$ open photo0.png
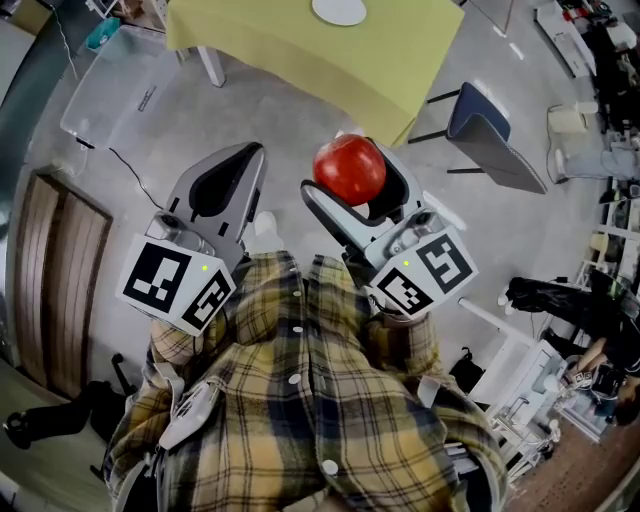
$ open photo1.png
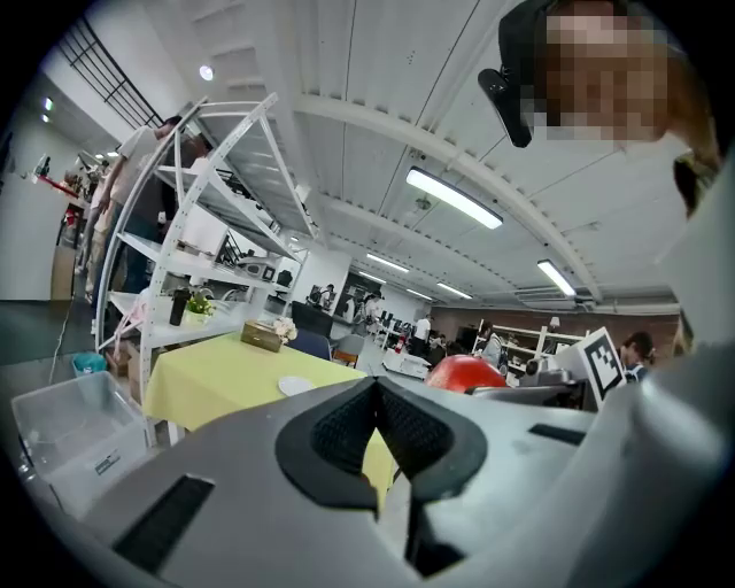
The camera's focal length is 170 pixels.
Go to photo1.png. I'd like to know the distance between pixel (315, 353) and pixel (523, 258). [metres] 3.57
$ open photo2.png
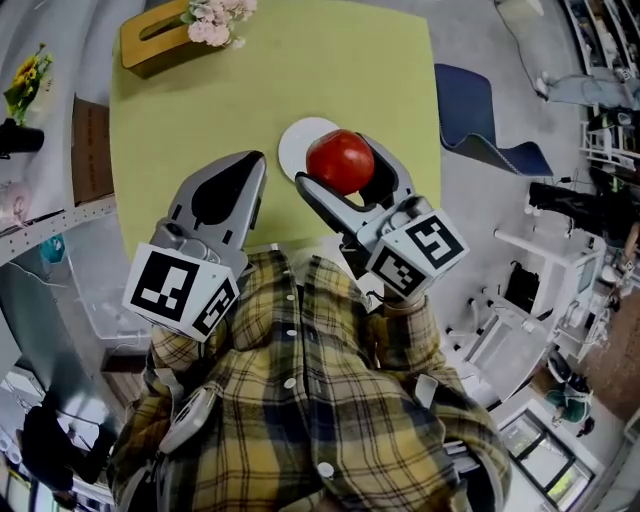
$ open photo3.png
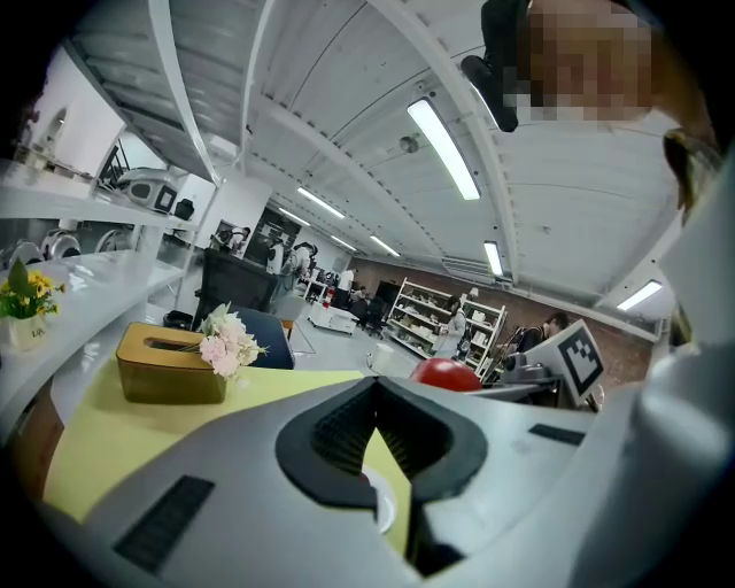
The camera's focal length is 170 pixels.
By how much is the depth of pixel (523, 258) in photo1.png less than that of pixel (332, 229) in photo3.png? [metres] 2.52
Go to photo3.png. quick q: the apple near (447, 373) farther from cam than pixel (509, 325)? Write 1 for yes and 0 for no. 0
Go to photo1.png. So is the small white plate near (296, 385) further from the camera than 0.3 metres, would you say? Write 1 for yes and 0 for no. 1
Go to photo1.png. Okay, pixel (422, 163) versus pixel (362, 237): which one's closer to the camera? pixel (422, 163)
